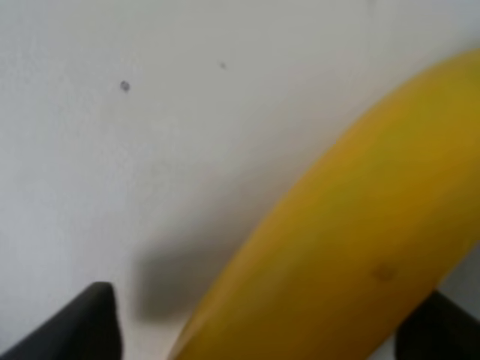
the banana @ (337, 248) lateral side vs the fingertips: right
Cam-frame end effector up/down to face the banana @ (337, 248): up
